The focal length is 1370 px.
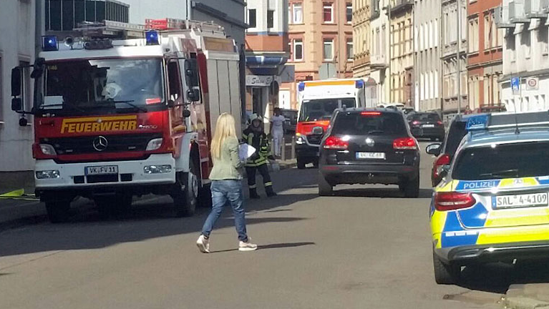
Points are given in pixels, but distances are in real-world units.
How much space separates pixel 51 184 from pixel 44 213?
106 inches

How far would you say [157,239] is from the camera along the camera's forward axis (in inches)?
715

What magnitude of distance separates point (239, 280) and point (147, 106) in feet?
25.8

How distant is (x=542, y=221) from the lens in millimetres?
12180

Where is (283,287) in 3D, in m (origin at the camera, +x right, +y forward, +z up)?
(0.09, 13.00, -1.25)

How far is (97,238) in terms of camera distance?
18.8 m

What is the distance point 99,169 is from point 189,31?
3782mm

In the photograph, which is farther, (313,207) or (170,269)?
(313,207)

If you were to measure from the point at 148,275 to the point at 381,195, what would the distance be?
14208mm

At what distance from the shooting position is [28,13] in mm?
33723

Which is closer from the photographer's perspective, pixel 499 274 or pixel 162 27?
pixel 499 274

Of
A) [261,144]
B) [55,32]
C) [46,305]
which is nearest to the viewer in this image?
[46,305]

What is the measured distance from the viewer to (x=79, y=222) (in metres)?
22.4

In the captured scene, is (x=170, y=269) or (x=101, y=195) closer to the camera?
(x=170, y=269)

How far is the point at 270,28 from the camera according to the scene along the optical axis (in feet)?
244

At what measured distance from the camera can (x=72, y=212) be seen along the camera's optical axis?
24.3 metres

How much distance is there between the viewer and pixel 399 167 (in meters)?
26.1

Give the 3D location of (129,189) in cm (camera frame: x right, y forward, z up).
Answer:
(-228, 2150, -56)

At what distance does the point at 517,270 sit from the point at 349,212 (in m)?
8.76

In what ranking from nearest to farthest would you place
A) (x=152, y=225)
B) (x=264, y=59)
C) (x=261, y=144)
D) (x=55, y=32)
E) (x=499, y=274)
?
1. (x=499, y=274)
2. (x=152, y=225)
3. (x=261, y=144)
4. (x=55, y=32)
5. (x=264, y=59)

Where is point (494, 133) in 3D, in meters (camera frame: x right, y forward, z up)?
(2.11, 13.19, 0.20)

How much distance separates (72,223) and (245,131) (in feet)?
20.9

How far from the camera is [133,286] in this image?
1307cm
